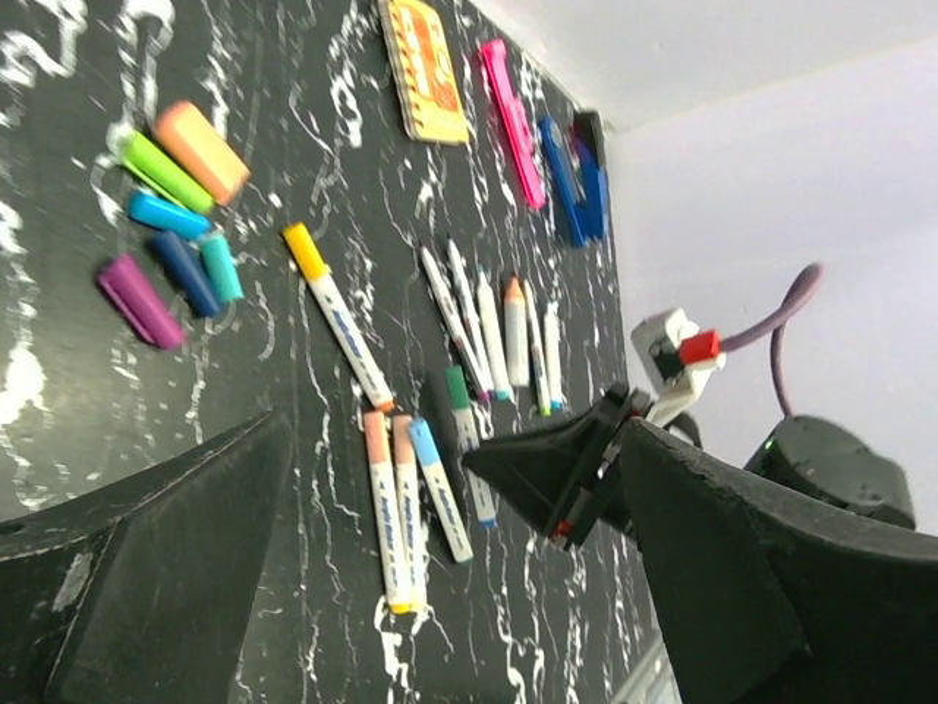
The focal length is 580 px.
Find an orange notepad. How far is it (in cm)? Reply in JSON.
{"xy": [434, 118], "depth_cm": 43.5}
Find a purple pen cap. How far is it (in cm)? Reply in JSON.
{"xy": [122, 279], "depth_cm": 22.8}
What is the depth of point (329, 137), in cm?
35.2
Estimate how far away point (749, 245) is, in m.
0.770
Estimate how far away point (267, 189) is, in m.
0.307
